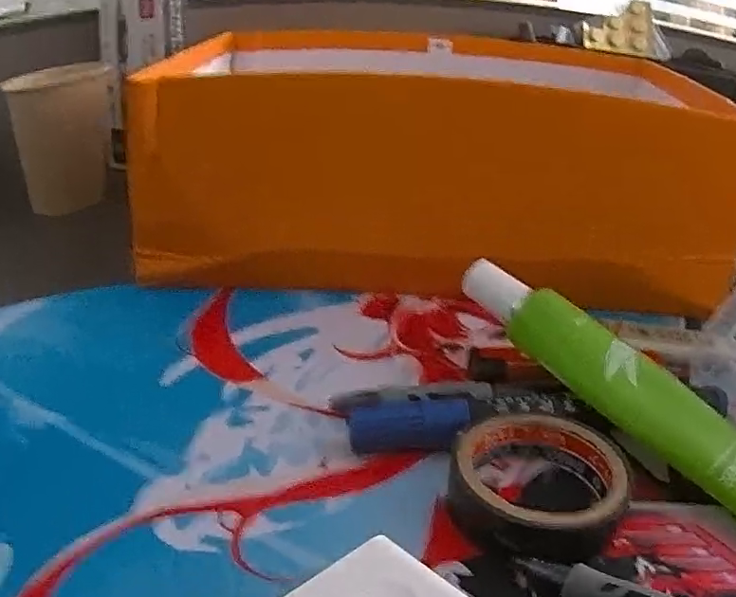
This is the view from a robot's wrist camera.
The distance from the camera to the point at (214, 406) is 249 mm.
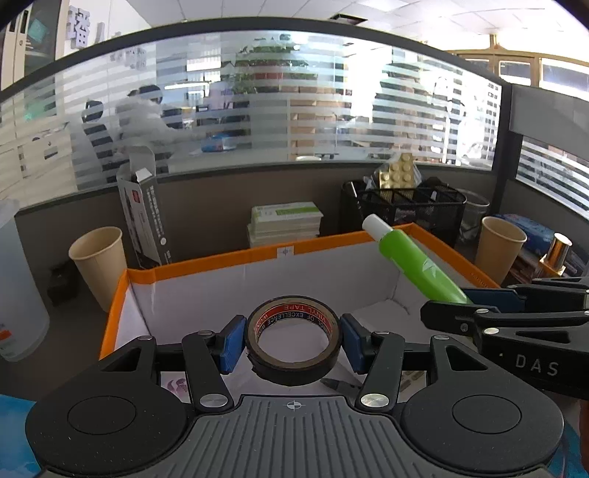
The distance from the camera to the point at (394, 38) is 308 mm.
